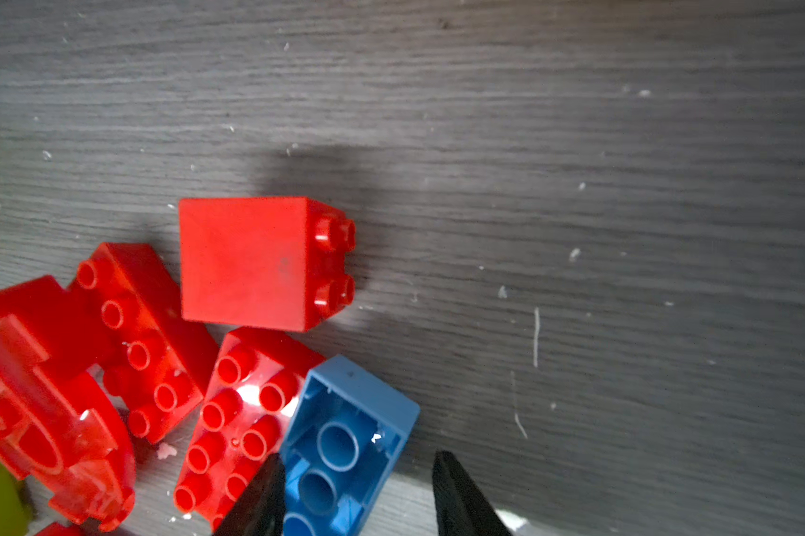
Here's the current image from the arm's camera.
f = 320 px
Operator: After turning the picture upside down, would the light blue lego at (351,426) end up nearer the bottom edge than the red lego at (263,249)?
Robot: No
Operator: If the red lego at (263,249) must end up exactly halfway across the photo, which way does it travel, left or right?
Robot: Right
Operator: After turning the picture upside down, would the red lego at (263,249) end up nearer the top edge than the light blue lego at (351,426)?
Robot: No
